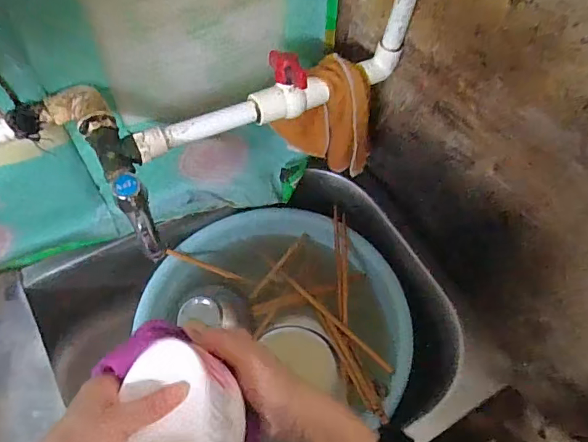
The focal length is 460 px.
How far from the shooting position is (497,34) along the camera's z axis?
1.349 ft

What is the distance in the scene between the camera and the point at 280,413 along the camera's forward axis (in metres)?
0.340

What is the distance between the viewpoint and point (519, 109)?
0.437 meters

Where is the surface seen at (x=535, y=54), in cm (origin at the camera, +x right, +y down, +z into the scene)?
(20.7, -14.3, 39.4)

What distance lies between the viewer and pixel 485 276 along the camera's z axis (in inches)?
22.89

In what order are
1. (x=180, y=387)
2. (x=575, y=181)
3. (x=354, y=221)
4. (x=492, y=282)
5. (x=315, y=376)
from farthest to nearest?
(x=315, y=376) → (x=354, y=221) → (x=492, y=282) → (x=575, y=181) → (x=180, y=387)

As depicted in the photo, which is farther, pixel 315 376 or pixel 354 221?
pixel 315 376

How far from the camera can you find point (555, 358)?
0.591 meters

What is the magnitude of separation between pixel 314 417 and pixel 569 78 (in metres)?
0.342

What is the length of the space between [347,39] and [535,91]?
9.11 inches

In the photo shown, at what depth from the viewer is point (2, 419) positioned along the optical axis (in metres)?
0.474

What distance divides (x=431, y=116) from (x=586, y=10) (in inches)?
7.90

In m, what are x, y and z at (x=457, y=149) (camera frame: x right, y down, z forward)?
(0.187, -0.083, 0.530)

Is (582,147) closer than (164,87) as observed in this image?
Yes

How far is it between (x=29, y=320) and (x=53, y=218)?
118 mm

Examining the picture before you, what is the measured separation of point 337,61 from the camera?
0.473 metres

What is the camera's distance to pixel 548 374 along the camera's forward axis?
2.007 feet

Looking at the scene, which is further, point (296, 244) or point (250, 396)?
point (296, 244)

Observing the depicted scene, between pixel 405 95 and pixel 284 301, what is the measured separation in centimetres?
30.9

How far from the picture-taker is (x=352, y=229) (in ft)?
2.096

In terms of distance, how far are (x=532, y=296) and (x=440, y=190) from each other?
0.166 m

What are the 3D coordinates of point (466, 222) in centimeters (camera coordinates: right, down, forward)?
(21.4, 0.2, 57.2)

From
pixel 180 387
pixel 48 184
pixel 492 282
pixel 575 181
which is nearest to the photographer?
pixel 180 387
